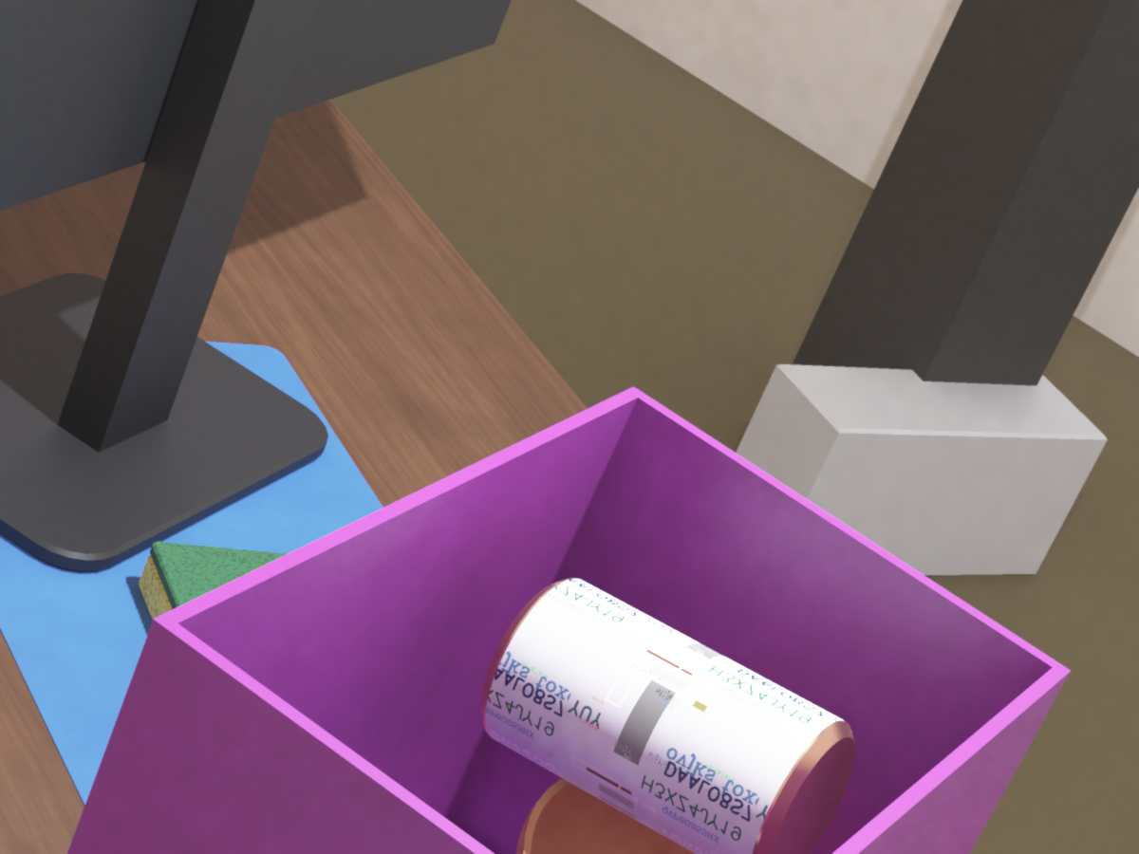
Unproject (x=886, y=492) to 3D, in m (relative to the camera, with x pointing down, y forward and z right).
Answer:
(0.076, 3.451, 0.365)

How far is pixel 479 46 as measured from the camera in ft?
5.191

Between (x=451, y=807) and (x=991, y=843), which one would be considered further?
(x=991, y=843)

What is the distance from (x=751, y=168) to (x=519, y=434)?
2.950m

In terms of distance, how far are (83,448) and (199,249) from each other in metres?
0.109

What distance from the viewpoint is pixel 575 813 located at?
3.638 ft

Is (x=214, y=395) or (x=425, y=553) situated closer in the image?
(x=425, y=553)

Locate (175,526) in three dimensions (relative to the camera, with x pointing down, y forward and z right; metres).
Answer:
(0.045, 1.360, -0.179)

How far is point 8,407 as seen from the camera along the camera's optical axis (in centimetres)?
138.7

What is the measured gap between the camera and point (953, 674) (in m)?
1.112

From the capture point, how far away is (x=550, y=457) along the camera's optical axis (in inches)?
43.60

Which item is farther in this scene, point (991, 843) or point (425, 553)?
point (991, 843)

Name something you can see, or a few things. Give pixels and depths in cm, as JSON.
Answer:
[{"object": "can", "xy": [664, 726], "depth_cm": 103.9}]

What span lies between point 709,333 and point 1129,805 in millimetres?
936

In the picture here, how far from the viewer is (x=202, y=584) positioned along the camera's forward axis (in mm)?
1297

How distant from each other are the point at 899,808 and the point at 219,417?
565 millimetres

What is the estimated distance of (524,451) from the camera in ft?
3.554

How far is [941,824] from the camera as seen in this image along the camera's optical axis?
1.042m
